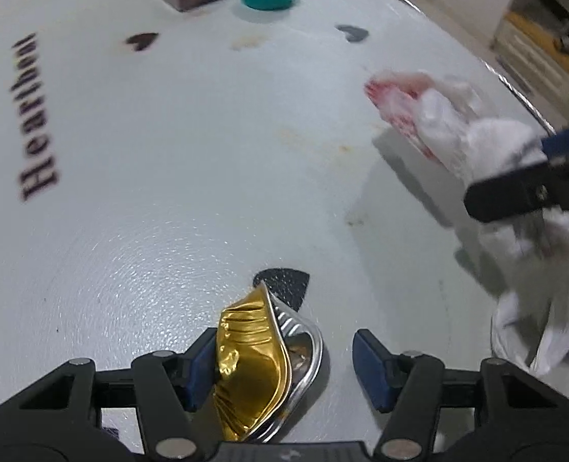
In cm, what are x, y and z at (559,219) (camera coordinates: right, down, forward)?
(12.0, -0.7, 13.6)

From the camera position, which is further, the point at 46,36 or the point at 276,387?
the point at 46,36

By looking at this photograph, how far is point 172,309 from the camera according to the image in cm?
16.9

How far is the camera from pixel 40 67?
253 mm

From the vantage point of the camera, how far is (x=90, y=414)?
0.07 meters

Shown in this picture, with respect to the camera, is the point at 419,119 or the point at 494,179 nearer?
the point at 494,179

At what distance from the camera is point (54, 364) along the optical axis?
15.2cm

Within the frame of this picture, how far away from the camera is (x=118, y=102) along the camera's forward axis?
0.23 m

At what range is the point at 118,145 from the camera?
0.699 ft

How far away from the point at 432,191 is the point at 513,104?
13.7 centimetres

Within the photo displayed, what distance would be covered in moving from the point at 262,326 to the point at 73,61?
265 mm

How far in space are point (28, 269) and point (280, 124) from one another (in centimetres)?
16.9

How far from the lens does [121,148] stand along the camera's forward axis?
212 mm

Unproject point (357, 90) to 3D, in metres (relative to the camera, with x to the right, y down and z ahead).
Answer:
(0.050, -0.096, 0.246)

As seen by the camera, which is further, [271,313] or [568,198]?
[271,313]

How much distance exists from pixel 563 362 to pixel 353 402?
12.7cm

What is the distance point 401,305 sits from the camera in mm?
177

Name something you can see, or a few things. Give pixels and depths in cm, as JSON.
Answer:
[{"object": "crushed gold foil cup", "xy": [262, 366], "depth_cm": 13.4}]
